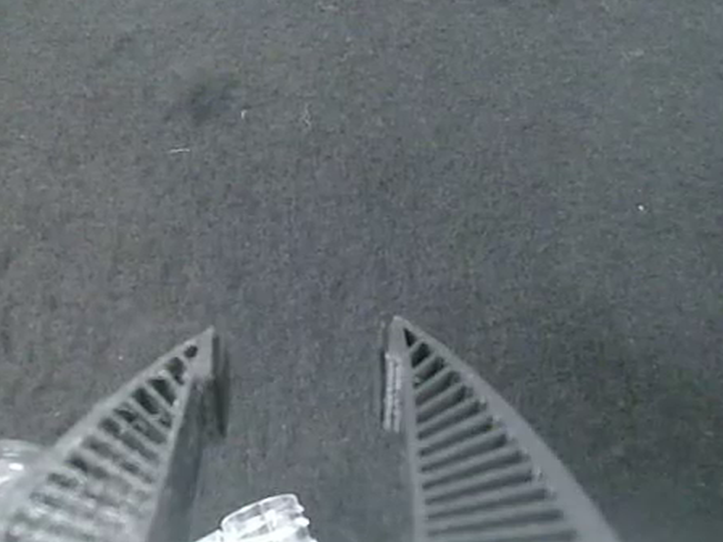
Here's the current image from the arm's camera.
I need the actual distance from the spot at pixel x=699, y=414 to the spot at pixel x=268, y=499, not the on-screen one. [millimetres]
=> 110
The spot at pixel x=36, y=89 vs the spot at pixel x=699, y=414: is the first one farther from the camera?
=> yes
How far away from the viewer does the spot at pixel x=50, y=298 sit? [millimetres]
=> 215
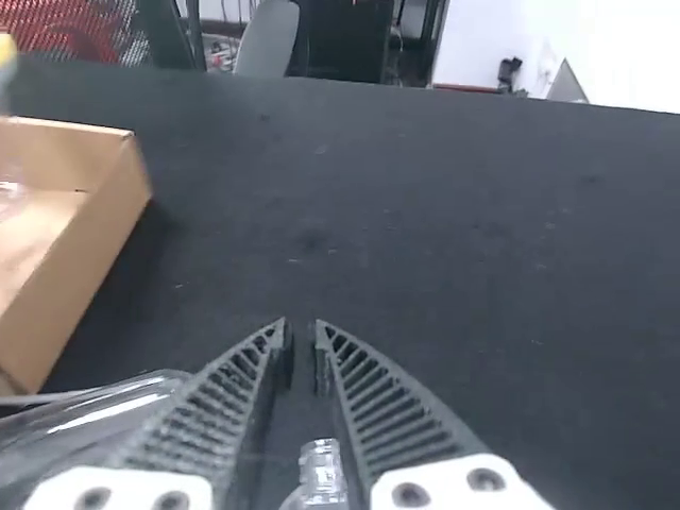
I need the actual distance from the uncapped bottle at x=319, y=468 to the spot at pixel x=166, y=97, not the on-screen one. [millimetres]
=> 304
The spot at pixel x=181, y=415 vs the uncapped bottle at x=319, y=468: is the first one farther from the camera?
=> no
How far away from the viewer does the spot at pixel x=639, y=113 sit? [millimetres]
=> 380
